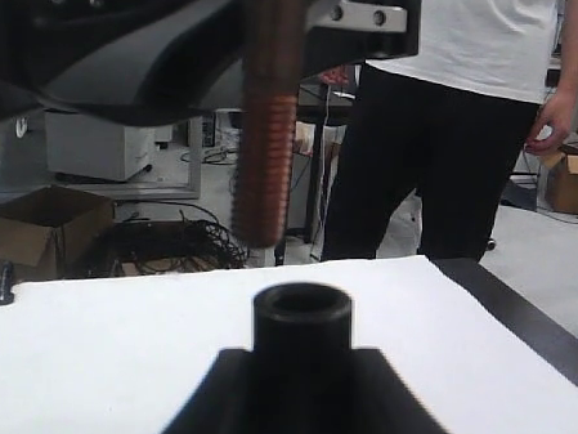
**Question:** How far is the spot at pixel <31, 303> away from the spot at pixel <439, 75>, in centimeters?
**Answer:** roughly 83.9 centimeters

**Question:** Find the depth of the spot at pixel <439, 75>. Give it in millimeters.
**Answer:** Maybe 1189 millimeters.

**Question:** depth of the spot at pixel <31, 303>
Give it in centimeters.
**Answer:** About 67.1 centimeters.

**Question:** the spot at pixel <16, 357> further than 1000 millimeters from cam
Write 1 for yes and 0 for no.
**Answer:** 0

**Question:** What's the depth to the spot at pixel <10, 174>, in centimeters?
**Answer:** 298.8 centimeters.

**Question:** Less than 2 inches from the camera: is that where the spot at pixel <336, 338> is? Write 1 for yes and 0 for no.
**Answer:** 0

